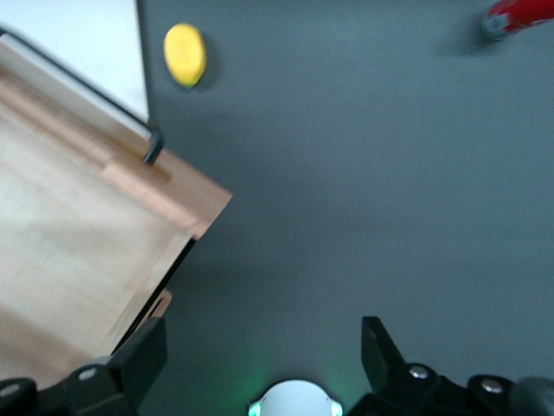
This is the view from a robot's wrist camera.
- Which way is the drawer at (78, 251) from the gripper, left or right?
- Left
